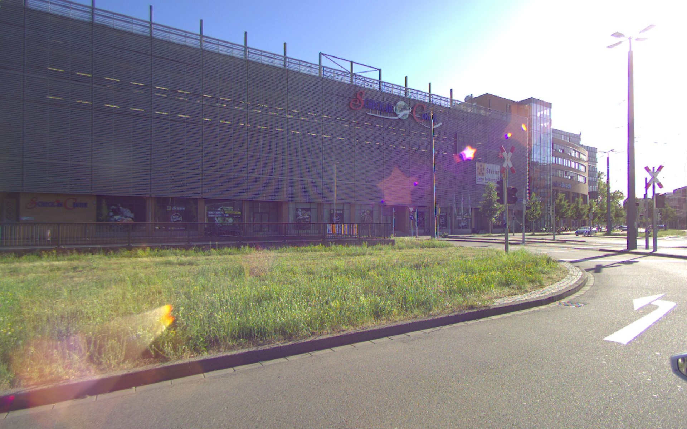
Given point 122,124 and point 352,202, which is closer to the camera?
point 122,124

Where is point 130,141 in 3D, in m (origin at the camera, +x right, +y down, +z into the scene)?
(-23.56, -7.93, 38.55)

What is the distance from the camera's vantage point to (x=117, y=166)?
37726 millimetres

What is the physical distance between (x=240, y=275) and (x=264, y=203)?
1590 inches

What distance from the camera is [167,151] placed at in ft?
132

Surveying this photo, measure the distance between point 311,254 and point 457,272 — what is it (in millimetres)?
7712

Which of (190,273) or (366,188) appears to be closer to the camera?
(190,273)

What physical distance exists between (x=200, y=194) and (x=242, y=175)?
5.49 meters

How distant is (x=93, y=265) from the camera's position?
1101 cm

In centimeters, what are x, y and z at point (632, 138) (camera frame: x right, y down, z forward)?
(1721, -455, 2121)

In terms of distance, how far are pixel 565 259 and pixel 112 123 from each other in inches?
1674

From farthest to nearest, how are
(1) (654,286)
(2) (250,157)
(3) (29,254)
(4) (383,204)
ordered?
(4) (383,204), (2) (250,157), (3) (29,254), (1) (654,286)

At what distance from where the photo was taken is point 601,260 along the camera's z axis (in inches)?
537

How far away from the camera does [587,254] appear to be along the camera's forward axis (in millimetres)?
16546

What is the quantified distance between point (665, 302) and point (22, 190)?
46672mm

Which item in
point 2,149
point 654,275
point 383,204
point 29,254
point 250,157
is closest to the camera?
point 654,275

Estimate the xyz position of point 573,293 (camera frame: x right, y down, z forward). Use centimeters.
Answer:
(510, 165, 793)

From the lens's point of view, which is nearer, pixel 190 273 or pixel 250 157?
pixel 190 273

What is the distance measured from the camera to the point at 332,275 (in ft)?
28.0

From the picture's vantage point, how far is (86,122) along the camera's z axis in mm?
36429

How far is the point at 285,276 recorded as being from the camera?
8.64 metres

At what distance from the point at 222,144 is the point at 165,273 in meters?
36.9

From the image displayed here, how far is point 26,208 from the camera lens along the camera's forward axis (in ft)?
113
